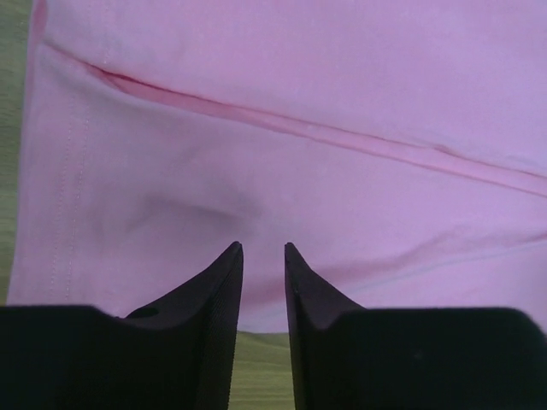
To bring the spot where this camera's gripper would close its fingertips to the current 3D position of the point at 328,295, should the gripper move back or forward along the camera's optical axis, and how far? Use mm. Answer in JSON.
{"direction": "back", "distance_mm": 62}

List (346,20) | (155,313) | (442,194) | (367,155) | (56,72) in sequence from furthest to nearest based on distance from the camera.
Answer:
(442,194) → (367,155) → (346,20) → (56,72) → (155,313)

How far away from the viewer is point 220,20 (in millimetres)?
151

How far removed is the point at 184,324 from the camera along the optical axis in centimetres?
6.2

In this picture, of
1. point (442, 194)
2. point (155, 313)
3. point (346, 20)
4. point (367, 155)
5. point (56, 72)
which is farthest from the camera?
point (442, 194)

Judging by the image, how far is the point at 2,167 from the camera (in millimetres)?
142

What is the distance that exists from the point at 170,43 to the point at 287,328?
0.555 feet

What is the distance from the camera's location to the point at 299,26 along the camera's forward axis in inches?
6.37

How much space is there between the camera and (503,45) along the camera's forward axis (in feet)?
0.65

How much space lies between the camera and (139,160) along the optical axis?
0.516 ft

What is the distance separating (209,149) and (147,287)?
0.08 m

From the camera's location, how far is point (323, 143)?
182 mm

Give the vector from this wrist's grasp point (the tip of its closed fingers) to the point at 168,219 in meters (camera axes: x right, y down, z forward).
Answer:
(-0.048, -0.013, 0.020)

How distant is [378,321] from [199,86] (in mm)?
149

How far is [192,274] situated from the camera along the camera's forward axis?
0.18 m

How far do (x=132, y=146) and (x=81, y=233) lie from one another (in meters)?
0.05

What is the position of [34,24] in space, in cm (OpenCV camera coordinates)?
(-9.7, -7.4, 13.3)

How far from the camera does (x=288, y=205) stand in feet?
0.61

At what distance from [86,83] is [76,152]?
3.1cm

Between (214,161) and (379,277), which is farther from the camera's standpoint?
(379,277)

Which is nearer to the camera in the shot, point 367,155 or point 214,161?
point 214,161

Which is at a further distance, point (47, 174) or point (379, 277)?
point (379, 277)

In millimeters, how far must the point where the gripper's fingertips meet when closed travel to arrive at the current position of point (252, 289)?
53

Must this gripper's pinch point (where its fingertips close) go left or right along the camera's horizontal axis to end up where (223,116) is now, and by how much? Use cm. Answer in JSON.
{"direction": "left", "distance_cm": 1.9}

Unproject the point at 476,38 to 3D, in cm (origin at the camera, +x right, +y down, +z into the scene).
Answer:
(11.6, -9.9, 19.2)

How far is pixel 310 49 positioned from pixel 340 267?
0.12 m

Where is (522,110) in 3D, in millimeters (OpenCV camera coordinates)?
(161, -64, 215)
